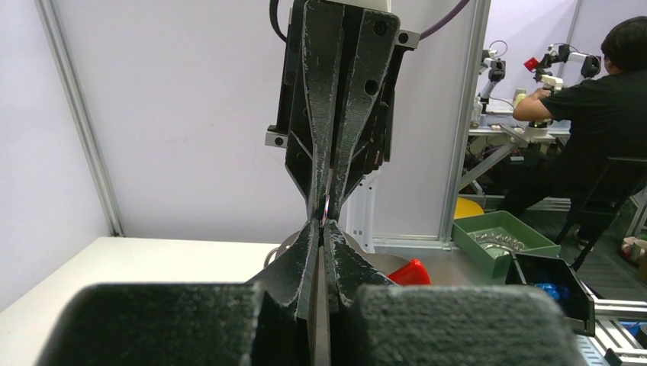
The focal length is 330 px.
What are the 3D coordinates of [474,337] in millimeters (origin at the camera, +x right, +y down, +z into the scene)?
(13, 14, 30)

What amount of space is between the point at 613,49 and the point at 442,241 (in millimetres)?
1255

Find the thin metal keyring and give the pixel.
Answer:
[326, 207]

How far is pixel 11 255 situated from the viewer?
74.1cm

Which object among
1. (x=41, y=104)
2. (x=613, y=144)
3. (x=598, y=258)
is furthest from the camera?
(x=598, y=258)

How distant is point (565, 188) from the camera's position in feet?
5.553

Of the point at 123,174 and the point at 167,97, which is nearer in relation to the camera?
the point at 167,97

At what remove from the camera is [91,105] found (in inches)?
35.33

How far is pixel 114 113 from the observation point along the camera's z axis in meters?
0.902

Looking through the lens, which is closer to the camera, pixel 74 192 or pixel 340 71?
pixel 340 71

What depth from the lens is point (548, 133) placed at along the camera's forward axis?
5.887 feet

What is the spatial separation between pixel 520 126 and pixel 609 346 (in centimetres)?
168.4

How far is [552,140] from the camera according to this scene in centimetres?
173.7

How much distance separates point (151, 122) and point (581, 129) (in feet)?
5.793

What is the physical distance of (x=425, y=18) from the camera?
737 mm

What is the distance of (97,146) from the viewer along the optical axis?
94.3 centimetres

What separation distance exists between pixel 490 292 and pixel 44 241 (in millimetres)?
1077

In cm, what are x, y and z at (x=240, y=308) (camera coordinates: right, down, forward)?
(-0.8, 1.2, 3.2)
